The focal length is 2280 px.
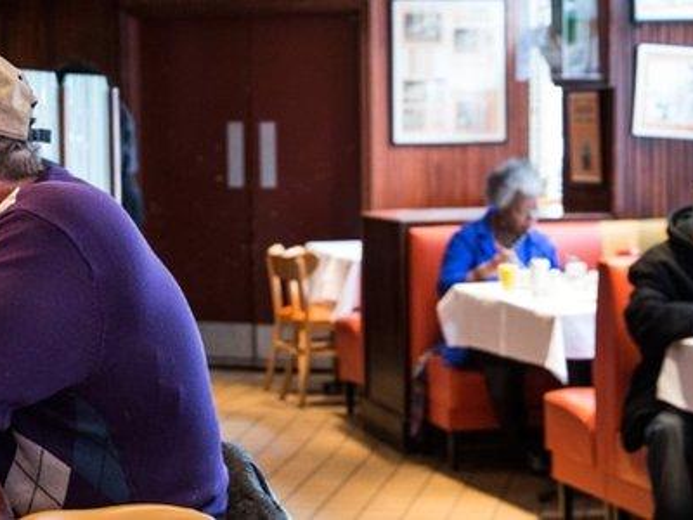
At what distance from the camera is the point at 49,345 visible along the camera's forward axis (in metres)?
3.21

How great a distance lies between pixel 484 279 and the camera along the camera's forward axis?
9776 millimetres

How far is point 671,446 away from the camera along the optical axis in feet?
23.5

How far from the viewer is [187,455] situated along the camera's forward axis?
132 inches

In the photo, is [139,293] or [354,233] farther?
[354,233]

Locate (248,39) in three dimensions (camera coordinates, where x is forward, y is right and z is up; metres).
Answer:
(13.91, -0.60, 1.35)

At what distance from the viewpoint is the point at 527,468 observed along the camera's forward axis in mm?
9771

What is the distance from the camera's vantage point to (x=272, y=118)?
550 inches

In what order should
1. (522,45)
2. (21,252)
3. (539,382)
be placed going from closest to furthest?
(21,252), (539,382), (522,45)

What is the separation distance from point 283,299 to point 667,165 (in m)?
4.01

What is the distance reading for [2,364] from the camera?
3.20 meters

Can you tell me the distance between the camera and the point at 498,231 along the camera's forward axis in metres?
9.94

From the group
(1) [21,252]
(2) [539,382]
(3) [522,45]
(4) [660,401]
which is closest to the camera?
(1) [21,252]

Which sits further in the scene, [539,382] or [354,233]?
[354,233]

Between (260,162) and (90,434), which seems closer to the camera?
(90,434)

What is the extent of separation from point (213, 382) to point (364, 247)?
9.27 feet

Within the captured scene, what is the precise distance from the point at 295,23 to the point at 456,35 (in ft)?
3.39

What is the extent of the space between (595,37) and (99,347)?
724 cm

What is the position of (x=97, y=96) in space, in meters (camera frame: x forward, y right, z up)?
(8.24, -0.90, 0.59)

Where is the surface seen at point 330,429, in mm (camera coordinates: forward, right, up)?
(11287, -82, -836)

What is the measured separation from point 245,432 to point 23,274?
315 inches

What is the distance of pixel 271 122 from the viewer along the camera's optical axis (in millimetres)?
13973

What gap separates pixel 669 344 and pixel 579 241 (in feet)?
9.59
